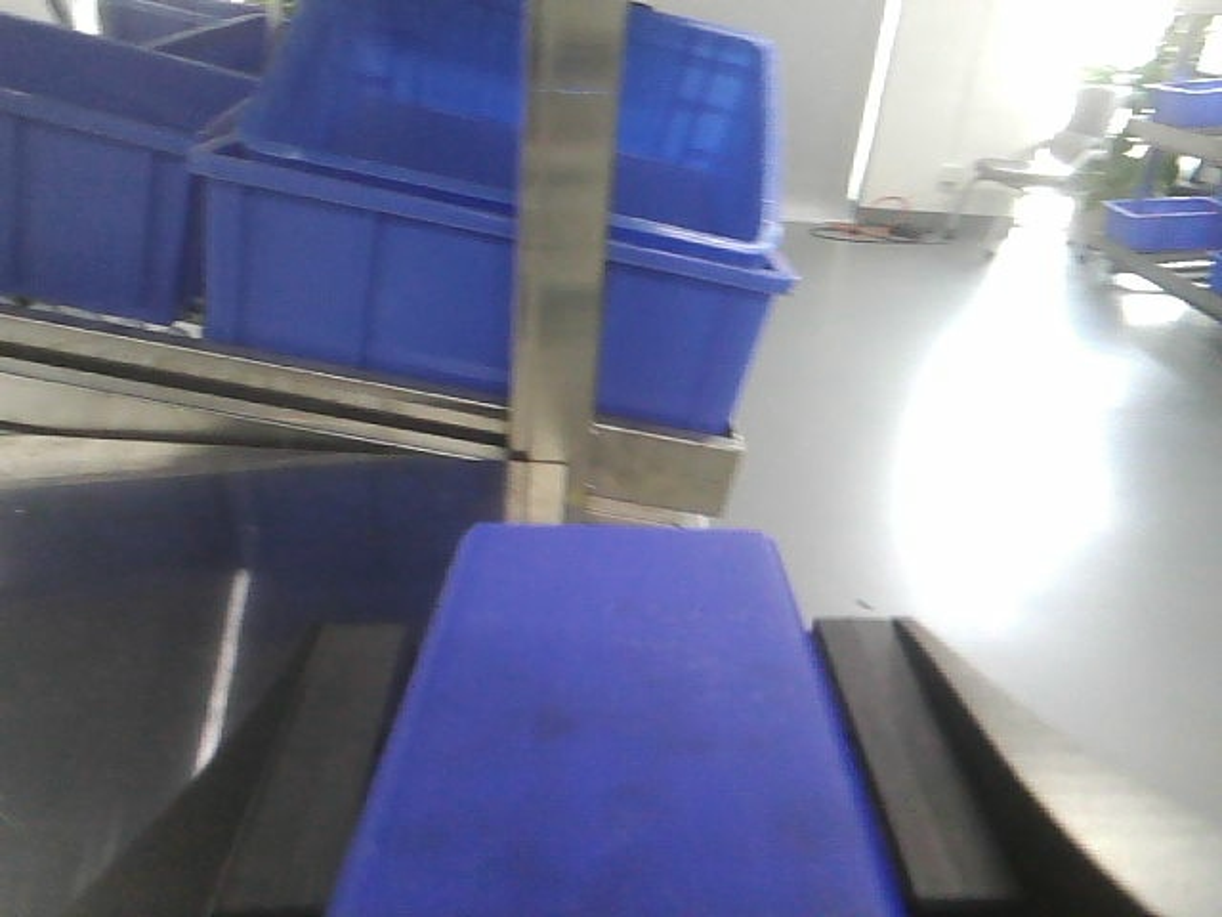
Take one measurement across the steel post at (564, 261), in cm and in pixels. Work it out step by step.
Physical span: about 6.3 cm
Endpoints: (515, 259), (603, 263)
Span in the image = sqrt((603 - 515)^2 + (263 - 259)^2) = 88 px
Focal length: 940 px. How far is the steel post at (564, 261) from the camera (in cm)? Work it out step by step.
Distance = focal length * physical span / span in the image = 940 * 6.3 / 88 = 67.3 cm
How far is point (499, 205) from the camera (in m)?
0.708
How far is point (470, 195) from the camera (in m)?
0.704
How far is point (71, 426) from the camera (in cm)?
70.5
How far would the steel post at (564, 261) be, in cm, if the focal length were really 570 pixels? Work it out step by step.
Distance = focal length * physical span / span in the image = 570 * 6.3 / 88 = 40.8 cm
